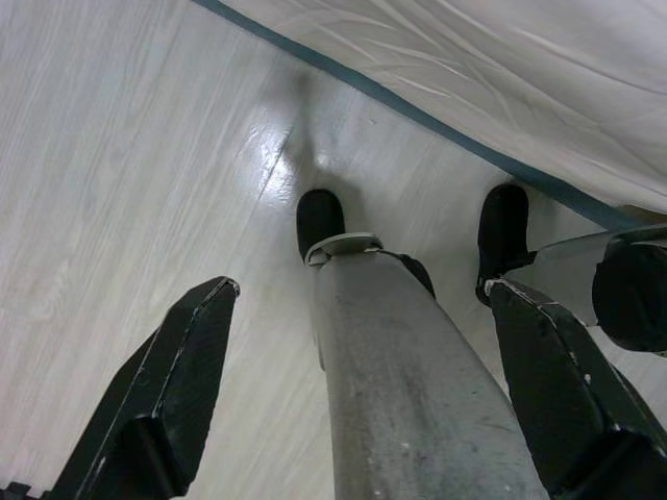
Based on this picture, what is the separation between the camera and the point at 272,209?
60.2 centimetres

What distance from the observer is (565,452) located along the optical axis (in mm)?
76

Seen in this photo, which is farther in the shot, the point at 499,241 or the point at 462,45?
the point at 499,241

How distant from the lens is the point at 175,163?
0.57 m

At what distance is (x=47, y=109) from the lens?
1.784 ft

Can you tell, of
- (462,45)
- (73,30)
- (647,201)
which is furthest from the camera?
(73,30)

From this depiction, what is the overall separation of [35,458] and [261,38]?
727 millimetres

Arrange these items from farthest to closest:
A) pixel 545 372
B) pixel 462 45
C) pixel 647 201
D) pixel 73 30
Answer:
pixel 73 30 → pixel 647 201 → pixel 462 45 → pixel 545 372

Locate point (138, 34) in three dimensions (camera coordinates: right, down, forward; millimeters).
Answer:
(-253, -271, 537)

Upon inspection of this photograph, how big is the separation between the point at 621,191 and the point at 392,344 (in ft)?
0.77

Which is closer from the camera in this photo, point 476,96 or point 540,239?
point 476,96

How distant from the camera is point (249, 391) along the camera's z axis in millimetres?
679

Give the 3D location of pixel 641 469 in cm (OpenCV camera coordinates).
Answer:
(4.8, 3.5, 6.7)

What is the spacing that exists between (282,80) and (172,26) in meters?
0.15

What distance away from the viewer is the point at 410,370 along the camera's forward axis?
0.16 meters

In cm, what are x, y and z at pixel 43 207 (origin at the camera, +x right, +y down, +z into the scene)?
(-39.9, -5.5, 57.5)

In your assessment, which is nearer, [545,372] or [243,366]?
[545,372]

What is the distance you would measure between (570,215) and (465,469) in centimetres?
63.5

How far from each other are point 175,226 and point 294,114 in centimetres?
22.7

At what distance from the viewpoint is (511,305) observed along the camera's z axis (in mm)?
102

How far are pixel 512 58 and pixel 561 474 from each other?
0.668ft

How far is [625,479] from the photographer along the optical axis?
70 millimetres

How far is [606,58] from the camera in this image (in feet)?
0.61
